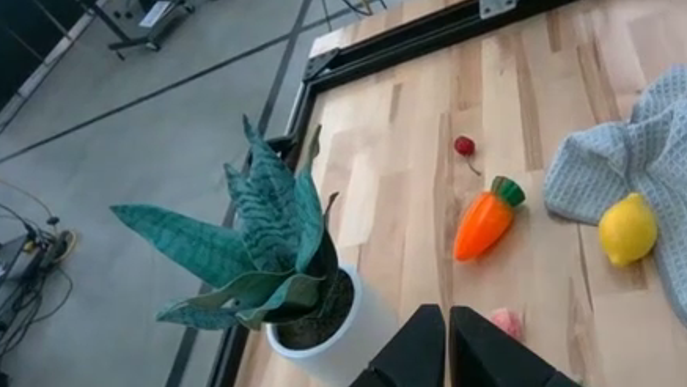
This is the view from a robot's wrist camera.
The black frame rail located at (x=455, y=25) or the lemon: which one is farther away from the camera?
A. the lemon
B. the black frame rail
B

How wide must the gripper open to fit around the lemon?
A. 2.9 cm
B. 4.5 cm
B

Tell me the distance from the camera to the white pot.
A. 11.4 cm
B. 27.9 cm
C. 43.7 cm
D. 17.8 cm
C

